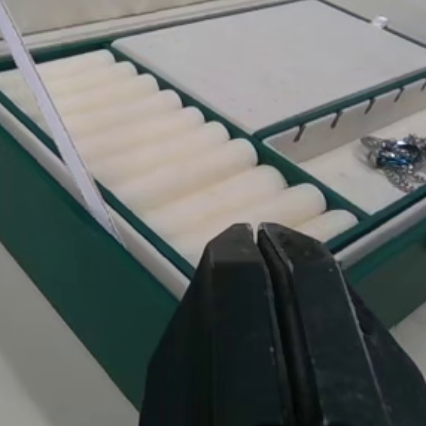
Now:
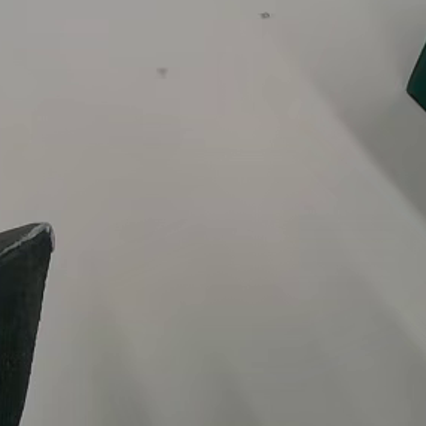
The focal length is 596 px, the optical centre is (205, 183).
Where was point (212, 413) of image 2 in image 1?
out of view
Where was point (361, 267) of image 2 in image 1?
out of view
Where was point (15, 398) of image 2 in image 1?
on the gripper
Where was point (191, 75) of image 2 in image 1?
out of view
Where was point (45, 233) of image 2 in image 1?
on the gripper
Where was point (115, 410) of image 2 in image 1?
out of view
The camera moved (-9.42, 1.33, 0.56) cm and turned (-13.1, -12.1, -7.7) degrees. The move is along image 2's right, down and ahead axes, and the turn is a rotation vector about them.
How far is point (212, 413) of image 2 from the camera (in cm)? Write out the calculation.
Same point in image 1: out of view, so can't triangulate
Depth by eye: about 15.0 cm
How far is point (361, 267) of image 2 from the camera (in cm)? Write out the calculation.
Same point in image 1: out of view, so can't triangulate
Depth by eye: about 18.2 cm
